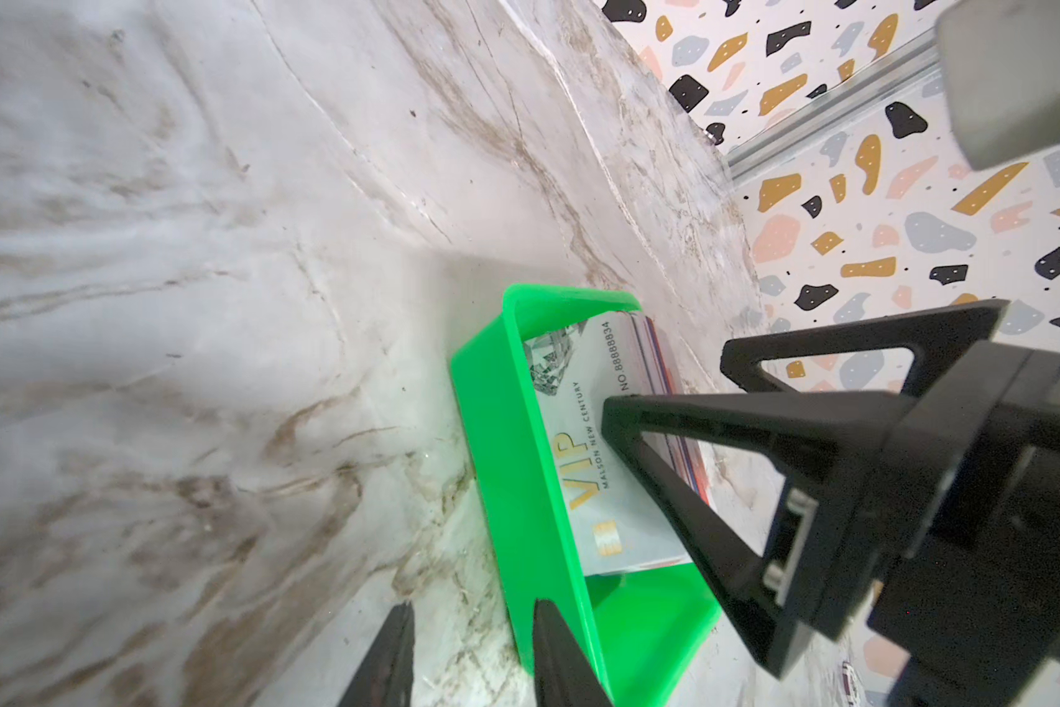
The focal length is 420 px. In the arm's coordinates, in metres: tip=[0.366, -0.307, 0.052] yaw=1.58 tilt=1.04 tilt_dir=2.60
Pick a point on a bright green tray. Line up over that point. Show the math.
Bright green tray: pixel (631, 633)
Going straight down, the gripper lands at: (389, 611)
Gap right in the image ≈ 0.096 m
Gap up in the image ≈ -0.013 m
Image right, in the arm's axes = (cos(yaw), sin(yaw)) = (cos(1.58), sin(1.58)) = (-0.009, 1.000)
Image up, in the arm's axes = (-sin(yaw), cos(yaw)) = (-1.000, -0.009)
Move = gap right · image right + gap up · image up = 0.096 · (-0.009, 1.000) + (-0.013) · (-1.000, -0.009) = (0.012, 0.096) m
New position = tip + move = (0.366, -0.307) + (0.012, 0.096) = (0.378, -0.211) m
Distance to move = √(0.012² + 0.096²) = 0.097 m
Already lined up (within 0.02 m)? 0.097 ≥ 0.02, so no
